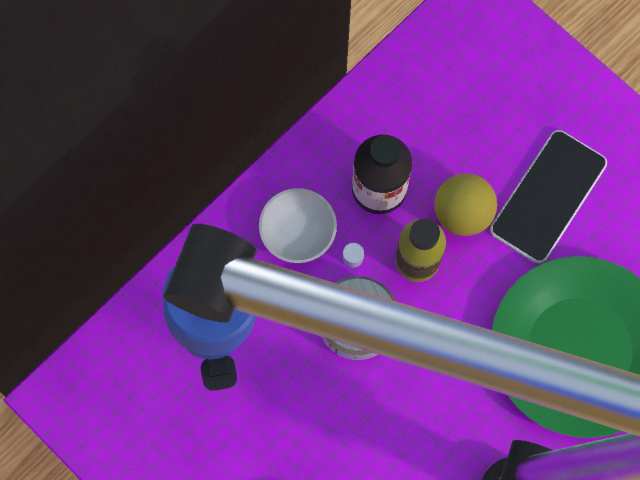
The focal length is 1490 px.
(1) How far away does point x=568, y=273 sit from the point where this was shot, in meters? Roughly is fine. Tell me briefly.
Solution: 1.6 m from the camera.
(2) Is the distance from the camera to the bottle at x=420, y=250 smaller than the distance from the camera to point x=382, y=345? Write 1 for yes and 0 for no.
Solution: 0
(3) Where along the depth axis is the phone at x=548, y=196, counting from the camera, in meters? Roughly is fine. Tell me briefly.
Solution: Around 1.6 m.
